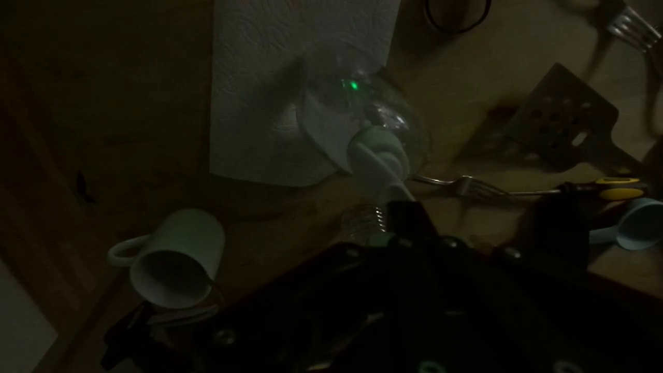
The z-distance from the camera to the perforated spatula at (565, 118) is 0.426 meters.
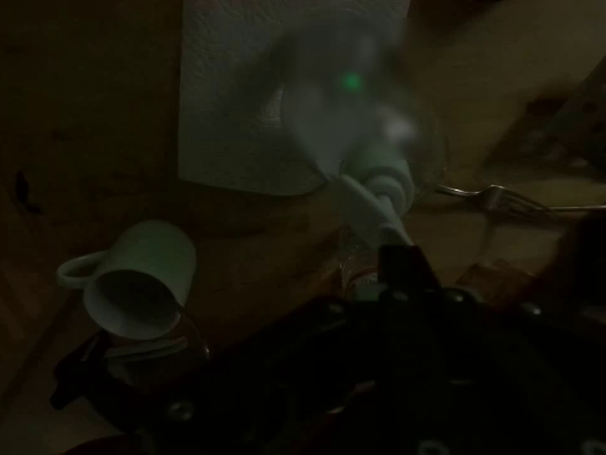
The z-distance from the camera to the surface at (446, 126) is 0.417 meters.
